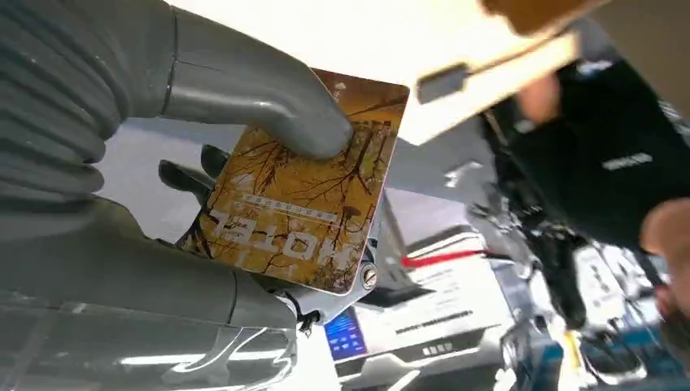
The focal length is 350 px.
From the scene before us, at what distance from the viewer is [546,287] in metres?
1.724

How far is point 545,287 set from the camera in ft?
5.655

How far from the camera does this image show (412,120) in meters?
0.584

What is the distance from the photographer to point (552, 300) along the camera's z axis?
1723 mm

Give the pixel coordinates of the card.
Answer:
(303,191)
